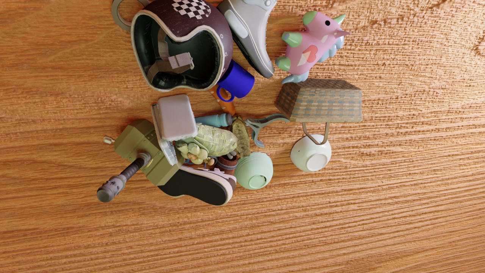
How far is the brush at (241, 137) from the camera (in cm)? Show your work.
Edges: (235, 117), (246, 156)
Physical span across the line of sight ≈ 13.5 cm
Apparent span = √((246 − 235)² + (156 − 117)²) = 41 px
Focal length ≈ 350 px
Distance from the camera = focal length × physical span / apparent span = 350 × 13.5 / 41 = 115.2 cm
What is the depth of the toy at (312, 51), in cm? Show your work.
Edges: (281, 69), (344, 14)
Physical span across the line of sight ≈ 23.4 cm
Apparent span = √((344 − 281)² + (69 − 14)²) = 84 px
Distance from the camera = focal length × physical span / apparent span = 350 × 23.4 / 84 = 97.5 cm
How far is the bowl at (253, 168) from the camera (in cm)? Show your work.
Edges: (234, 171), (273, 171)
Physical span across the line of sight ≈ 13.8 cm
Apparent span = 273 − 234 = 39 px
Distance from the camera = focal length × physical span / apparent span = 350 × 13.8 / 39 = 123.8 cm
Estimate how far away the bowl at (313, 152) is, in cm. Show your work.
Edges: (290, 153), (331, 153)
Physical span across the line of sight ≈ 15.0 cm
Apparent span = 331 − 290 = 41 px
Distance from the camera = focal length × physical span / apparent span = 350 × 15.0 / 41 = 128.0 cm
